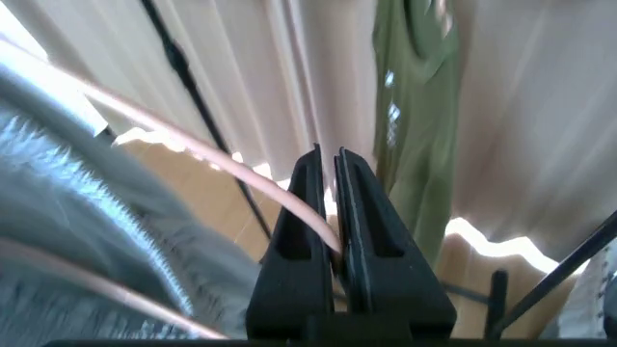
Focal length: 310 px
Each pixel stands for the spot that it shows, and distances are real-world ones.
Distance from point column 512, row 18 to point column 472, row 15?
6.4 centimeters
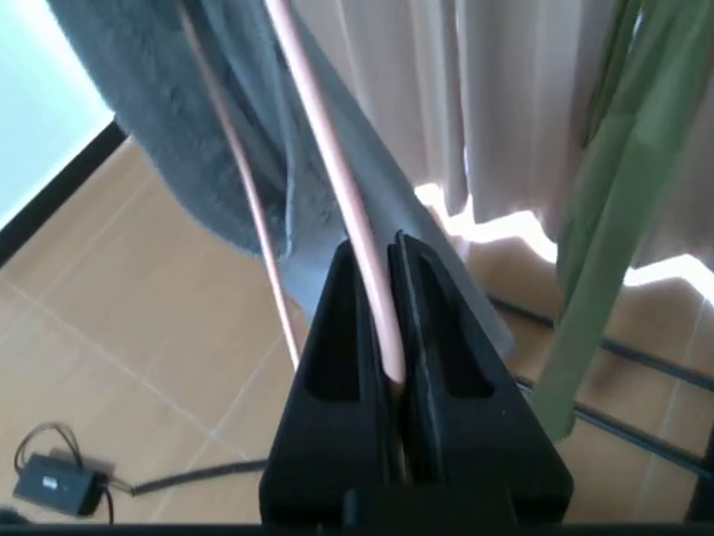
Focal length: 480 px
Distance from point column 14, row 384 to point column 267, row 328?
66.7 centimeters
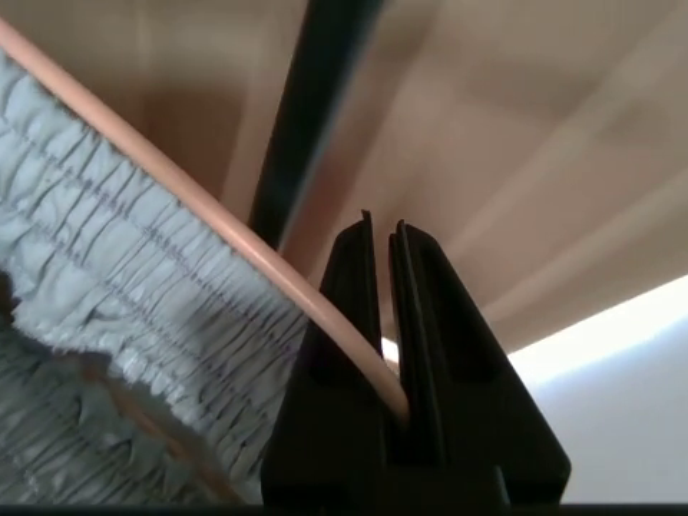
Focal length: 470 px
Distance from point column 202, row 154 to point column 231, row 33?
20.3 centimeters
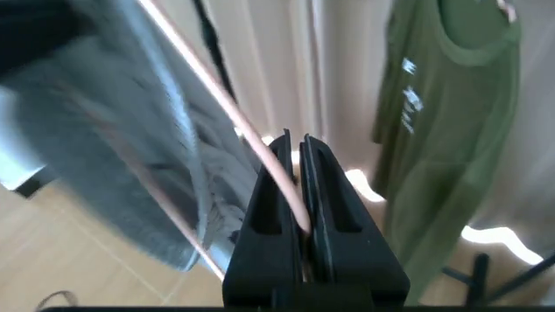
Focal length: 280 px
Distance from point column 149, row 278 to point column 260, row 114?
73.1 centimeters
